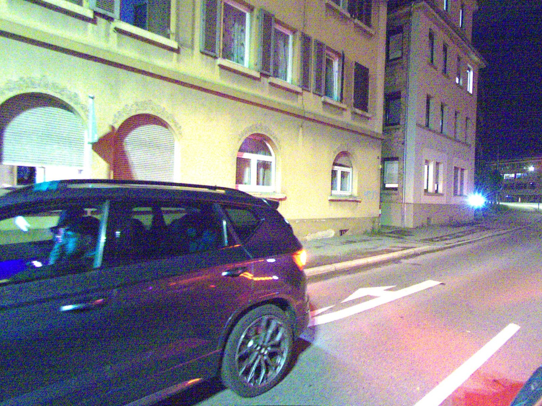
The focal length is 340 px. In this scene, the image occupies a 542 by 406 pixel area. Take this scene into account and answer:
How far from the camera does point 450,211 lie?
1848cm

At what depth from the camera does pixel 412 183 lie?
51.2ft

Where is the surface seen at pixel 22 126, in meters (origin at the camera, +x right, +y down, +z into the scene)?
(-4.22, -1.25, 5.82)

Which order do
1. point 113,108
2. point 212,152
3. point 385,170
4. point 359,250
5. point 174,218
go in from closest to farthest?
point 174,218 → point 113,108 → point 212,152 → point 359,250 → point 385,170

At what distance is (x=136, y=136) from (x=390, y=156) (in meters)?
13.0

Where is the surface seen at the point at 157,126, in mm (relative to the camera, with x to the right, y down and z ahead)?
(-2478, -1621, 7407)

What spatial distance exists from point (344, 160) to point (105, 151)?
815cm

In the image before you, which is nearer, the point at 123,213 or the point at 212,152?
the point at 123,213

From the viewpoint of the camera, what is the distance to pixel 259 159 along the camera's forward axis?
9890 mm

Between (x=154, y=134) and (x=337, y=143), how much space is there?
20.8 feet

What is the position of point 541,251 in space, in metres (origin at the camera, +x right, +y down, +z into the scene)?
(7.79, 1.36, 9.48)

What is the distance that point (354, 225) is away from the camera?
1222 cm

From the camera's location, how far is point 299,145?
10.2 meters

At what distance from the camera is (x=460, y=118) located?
1959cm

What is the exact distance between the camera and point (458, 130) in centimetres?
1966

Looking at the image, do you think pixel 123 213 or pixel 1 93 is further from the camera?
pixel 1 93

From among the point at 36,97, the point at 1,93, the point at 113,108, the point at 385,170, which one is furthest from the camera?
the point at 385,170

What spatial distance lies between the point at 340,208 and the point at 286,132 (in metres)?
3.54

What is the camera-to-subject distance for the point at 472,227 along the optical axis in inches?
616

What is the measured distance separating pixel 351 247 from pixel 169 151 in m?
5.33

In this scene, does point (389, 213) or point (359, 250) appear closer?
point (359, 250)

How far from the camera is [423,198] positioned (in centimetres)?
1622

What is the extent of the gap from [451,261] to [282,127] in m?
5.58
